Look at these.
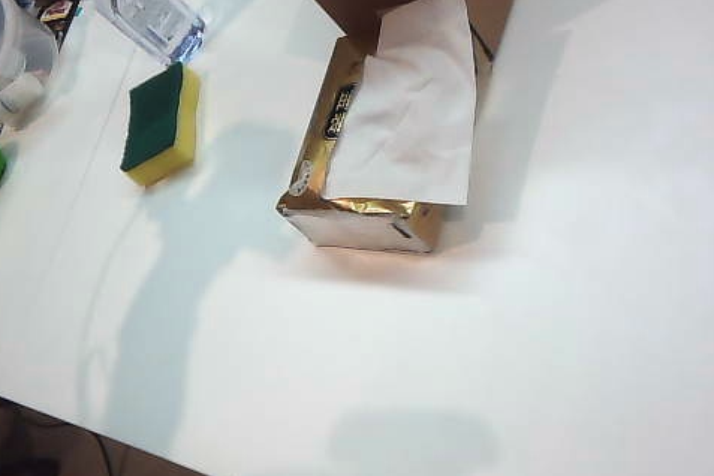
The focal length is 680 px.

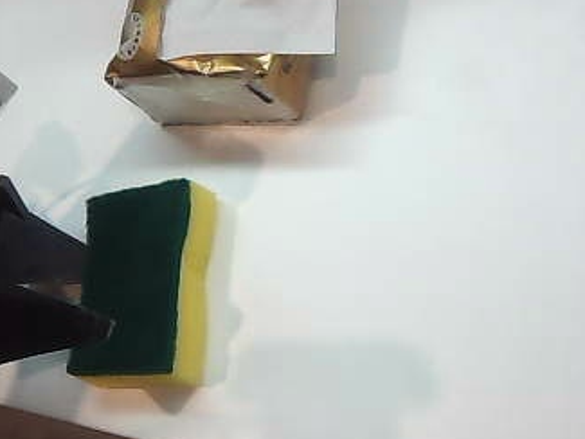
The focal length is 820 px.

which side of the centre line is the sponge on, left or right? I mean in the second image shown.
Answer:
left
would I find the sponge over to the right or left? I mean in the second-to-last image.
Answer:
left
